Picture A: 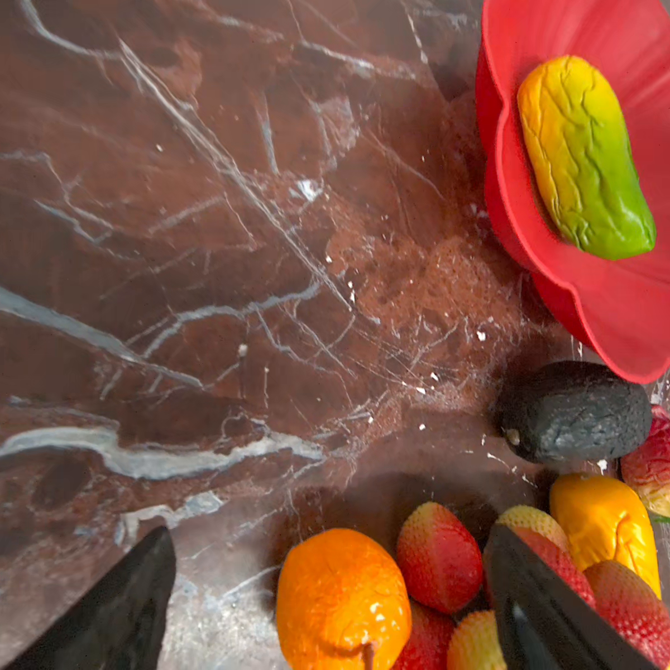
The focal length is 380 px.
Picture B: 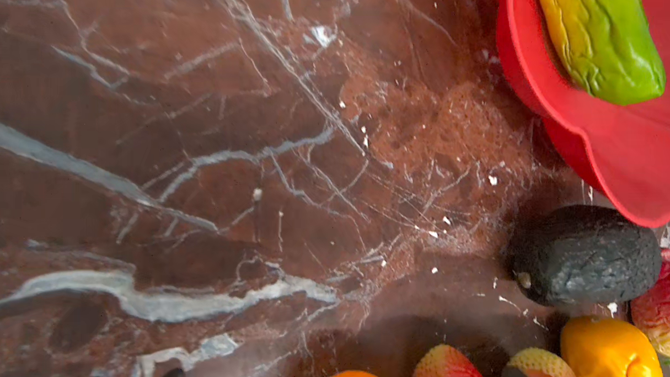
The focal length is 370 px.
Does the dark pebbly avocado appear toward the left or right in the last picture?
Right.

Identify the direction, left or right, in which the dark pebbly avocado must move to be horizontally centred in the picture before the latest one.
Left.

